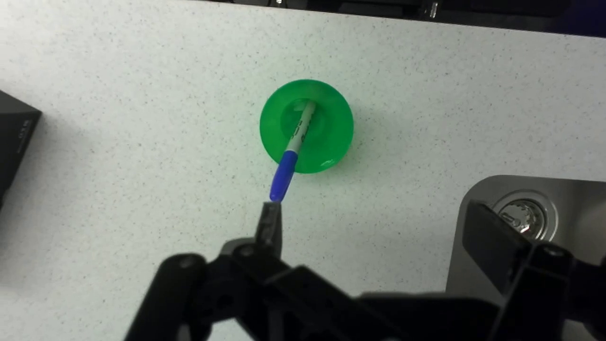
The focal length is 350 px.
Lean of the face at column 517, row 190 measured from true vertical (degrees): 79
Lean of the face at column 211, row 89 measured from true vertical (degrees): 90
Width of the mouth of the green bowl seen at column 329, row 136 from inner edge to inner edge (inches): 2.7
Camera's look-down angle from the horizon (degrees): 78
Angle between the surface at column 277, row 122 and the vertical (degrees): 30
